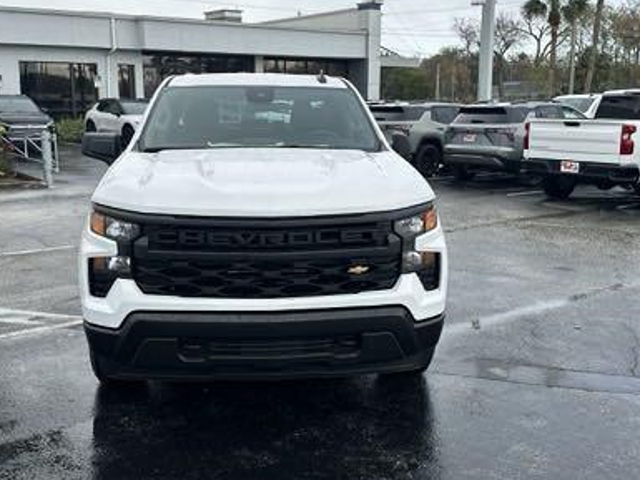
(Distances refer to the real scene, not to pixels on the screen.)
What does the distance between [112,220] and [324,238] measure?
3.50ft

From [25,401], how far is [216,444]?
1.33 metres

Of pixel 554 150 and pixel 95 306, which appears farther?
pixel 554 150

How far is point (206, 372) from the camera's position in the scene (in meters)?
3.60

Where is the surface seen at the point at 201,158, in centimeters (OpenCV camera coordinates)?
(-71, -49, 448)

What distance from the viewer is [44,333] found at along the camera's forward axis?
572cm

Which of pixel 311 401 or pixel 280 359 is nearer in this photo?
pixel 280 359

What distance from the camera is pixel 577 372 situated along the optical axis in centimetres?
502

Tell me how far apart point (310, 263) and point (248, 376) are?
62 centimetres

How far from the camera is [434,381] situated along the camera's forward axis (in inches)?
190

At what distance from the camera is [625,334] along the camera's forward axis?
5.84m

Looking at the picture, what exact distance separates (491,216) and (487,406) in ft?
24.9

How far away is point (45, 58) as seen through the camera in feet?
88.1

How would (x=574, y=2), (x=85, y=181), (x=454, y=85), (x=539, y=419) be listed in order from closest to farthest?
1. (x=539, y=419)
2. (x=85, y=181)
3. (x=574, y=2)
4. (x=454, y=85)

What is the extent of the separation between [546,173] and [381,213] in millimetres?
9820

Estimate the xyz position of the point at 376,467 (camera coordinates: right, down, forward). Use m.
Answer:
(0.28, 1.12, 3.72)

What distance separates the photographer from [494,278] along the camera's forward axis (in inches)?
301

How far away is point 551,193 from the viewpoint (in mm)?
13851

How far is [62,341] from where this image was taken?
5.53m

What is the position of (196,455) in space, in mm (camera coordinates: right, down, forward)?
(-622, 1090, 3809)

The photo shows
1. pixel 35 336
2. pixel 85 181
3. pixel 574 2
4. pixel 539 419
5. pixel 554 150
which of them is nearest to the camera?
pixel 539 419

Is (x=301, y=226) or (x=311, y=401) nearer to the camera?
(x=301, y=226)

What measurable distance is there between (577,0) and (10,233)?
36792 millimetres
